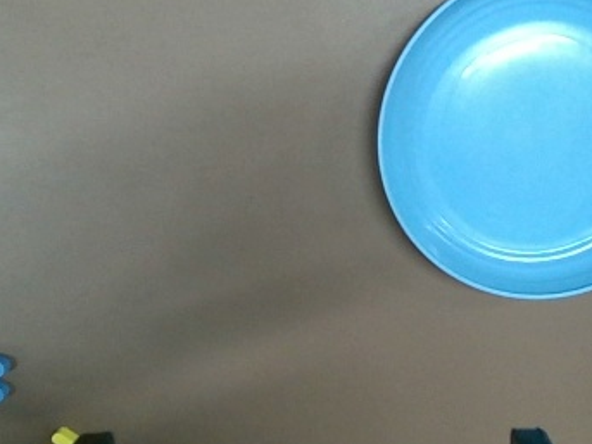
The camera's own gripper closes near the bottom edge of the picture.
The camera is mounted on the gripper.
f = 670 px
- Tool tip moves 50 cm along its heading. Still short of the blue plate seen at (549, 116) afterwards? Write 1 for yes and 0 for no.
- 0
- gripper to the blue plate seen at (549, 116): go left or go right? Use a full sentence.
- To reach the blue plate seen at (549, 116), the hand has to go right.
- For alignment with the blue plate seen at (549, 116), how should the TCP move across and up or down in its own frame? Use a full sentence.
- To line the gripper up with the blue plate seen at (549, 116) in its own frame, it should move 12.9 cm to the right and 7.9 cm up.
